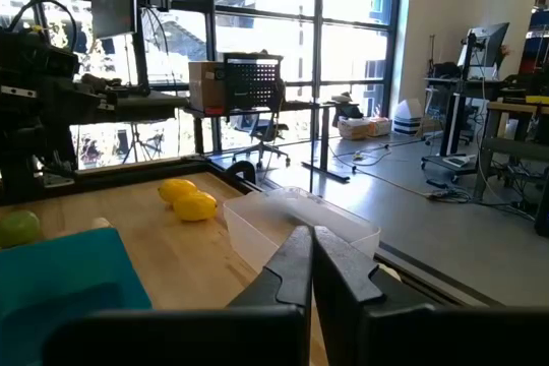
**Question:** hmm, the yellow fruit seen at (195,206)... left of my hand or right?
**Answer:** Left!

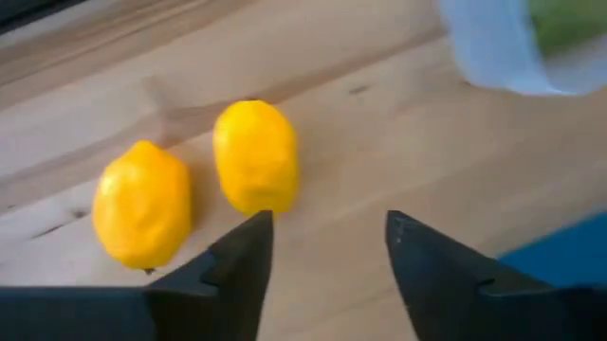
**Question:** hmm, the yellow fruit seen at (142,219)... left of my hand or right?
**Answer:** Left!

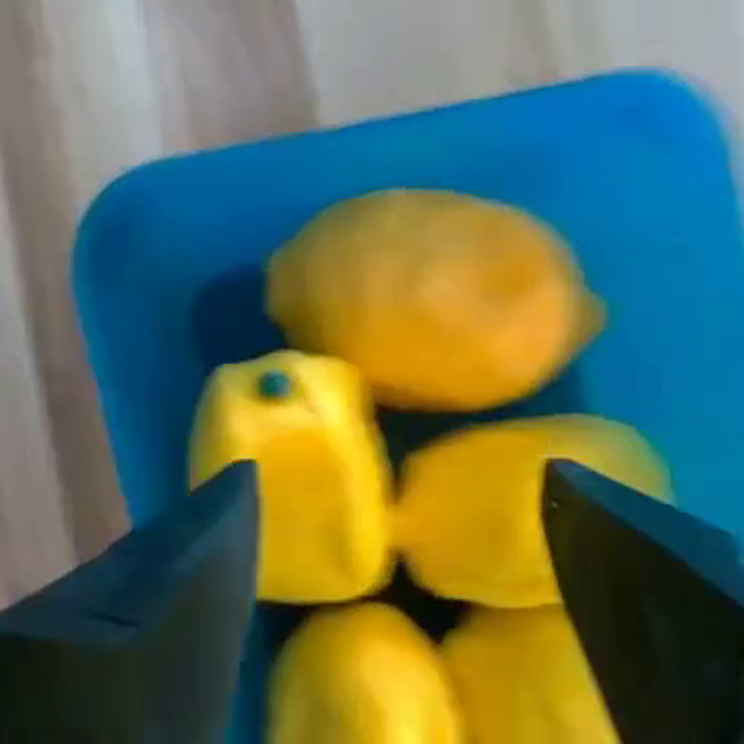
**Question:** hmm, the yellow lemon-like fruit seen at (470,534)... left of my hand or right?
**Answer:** Right!

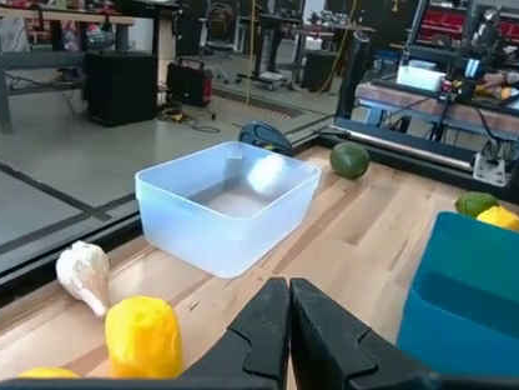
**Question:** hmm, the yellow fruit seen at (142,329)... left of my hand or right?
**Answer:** Left!

